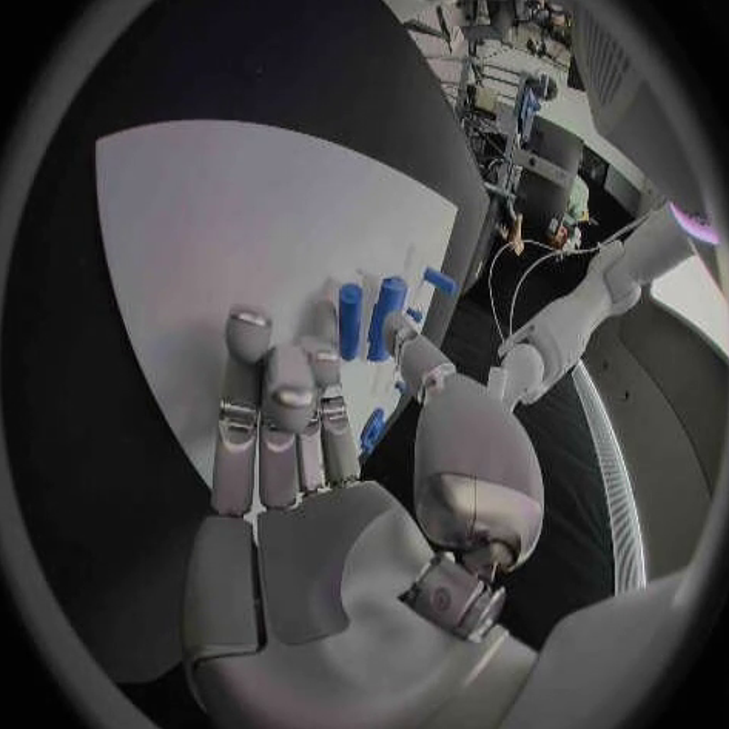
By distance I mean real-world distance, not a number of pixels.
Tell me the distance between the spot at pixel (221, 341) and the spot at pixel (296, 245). about 5.5 cm
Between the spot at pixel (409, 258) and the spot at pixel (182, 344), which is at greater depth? the spot at pixel (409, 258)
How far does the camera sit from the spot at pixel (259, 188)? about 7.0 cm
